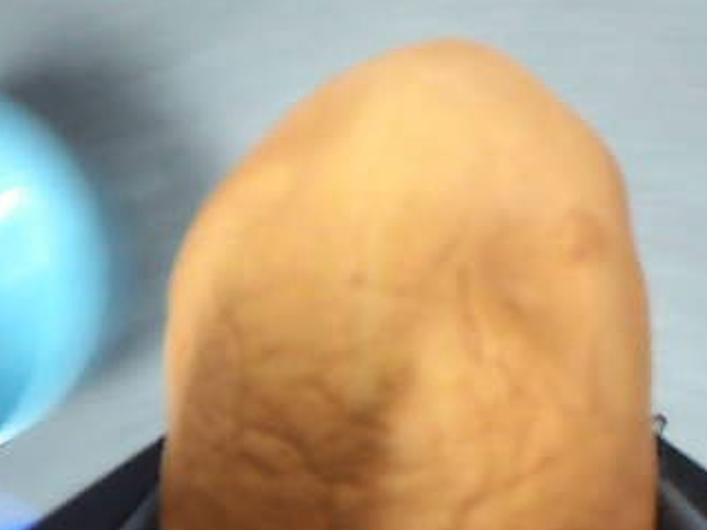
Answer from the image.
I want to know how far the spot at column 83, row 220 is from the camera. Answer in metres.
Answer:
~0.36 m
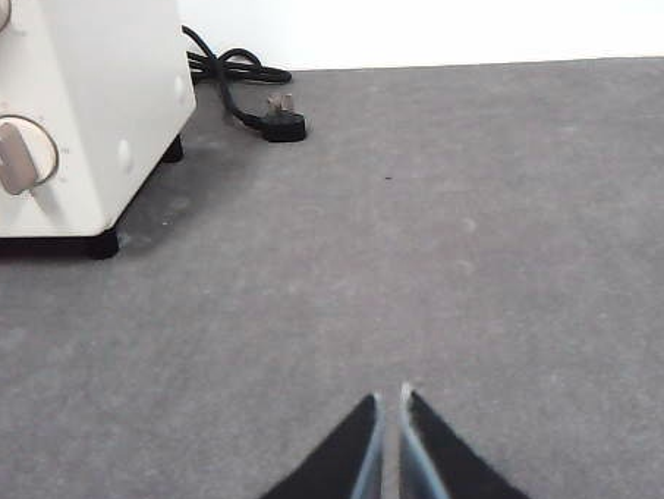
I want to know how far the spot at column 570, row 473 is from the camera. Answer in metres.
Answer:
~0.26 m
